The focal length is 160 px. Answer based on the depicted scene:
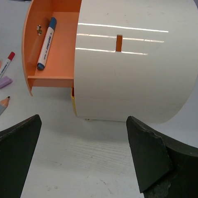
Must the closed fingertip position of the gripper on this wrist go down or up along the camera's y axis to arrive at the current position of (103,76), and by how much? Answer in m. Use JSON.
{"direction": "up", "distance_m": 0.049}

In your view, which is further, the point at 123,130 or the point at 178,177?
the point at 123,130

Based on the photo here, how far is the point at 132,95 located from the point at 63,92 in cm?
26.0

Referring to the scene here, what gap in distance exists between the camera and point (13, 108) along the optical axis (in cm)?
42.3

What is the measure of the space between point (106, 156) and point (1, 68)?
407 mm

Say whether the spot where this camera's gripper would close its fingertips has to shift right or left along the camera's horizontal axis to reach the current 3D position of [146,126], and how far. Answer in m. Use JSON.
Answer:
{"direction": "right", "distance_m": 0.049}

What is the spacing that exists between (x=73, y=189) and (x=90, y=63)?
278 millimetres

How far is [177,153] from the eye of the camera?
0.068 meters

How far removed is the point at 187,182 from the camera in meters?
0.062

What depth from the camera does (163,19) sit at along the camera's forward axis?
21.9 centimetres

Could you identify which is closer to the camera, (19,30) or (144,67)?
(144,67)

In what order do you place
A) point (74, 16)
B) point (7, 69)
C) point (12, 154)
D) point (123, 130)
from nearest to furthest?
point (12, 154), point (74, 16), point (123, 130), point (7, 69)

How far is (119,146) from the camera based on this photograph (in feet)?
1.266

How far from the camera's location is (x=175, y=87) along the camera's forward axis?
22.6 centimetres

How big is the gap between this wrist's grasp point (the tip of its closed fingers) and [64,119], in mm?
277

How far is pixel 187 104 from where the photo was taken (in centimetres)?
44.3

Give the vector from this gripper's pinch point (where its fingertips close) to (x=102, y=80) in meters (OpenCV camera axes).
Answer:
(0.019, -0.044, 0.072)

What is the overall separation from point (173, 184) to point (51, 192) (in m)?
0.341

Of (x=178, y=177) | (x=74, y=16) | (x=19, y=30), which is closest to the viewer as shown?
(x=178, y=177)

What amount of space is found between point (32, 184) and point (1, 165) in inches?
12.52

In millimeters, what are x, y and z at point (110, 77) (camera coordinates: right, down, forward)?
(16, -29, 219)

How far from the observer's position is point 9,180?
90 mm

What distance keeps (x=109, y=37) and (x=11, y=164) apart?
0.179 meters

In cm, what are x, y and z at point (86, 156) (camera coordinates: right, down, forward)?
(-3.0, 13.3, 37.4)

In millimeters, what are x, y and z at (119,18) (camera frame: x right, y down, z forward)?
(26, -106, 216)

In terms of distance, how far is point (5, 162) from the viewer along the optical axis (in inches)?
3.38

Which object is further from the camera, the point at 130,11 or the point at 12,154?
the point at 130,11
